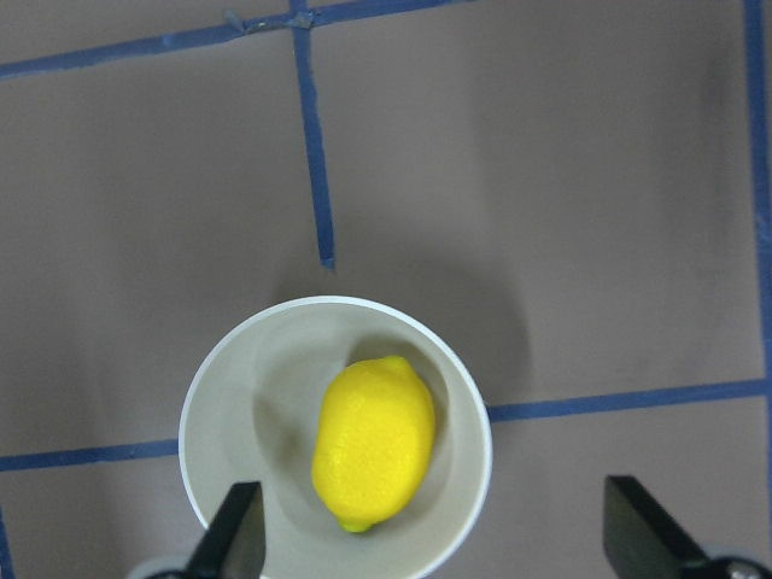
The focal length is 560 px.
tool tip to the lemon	13 cm.
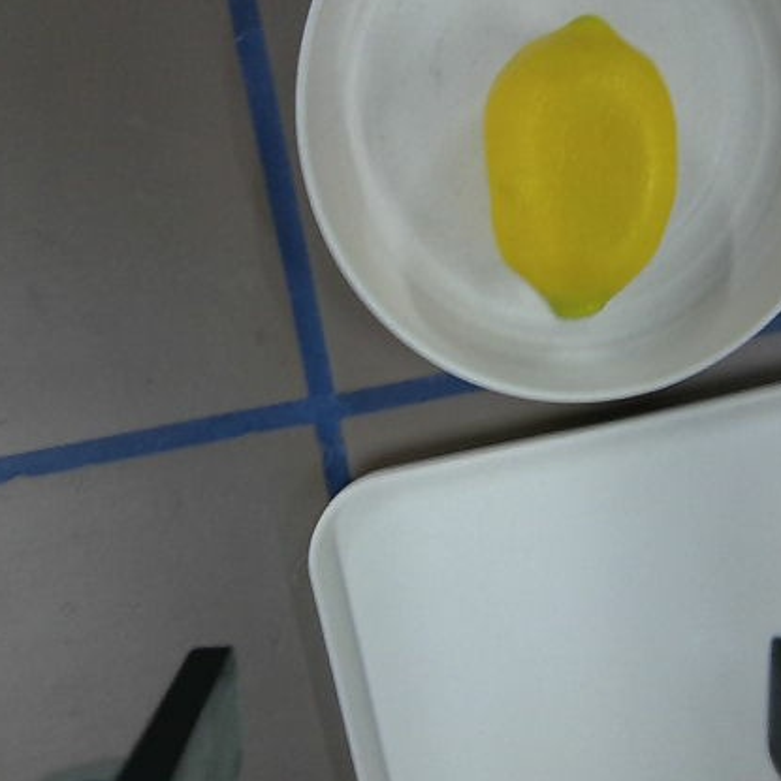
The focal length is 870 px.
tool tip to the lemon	15 cm.
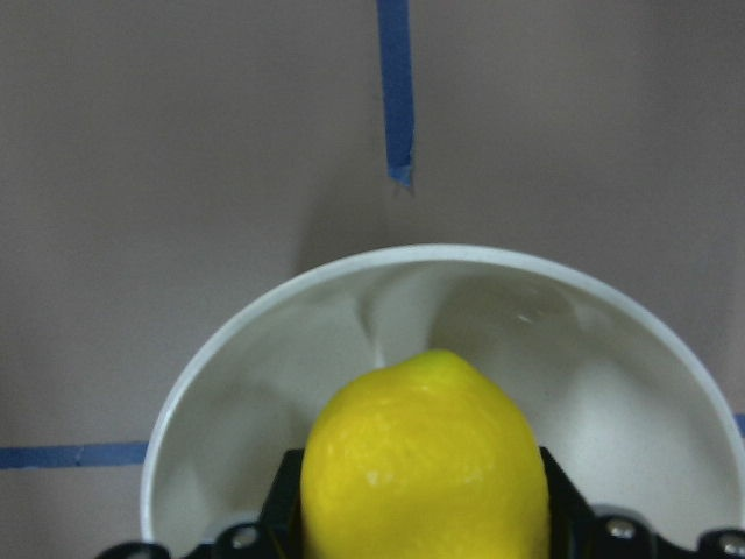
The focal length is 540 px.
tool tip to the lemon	4 cm.
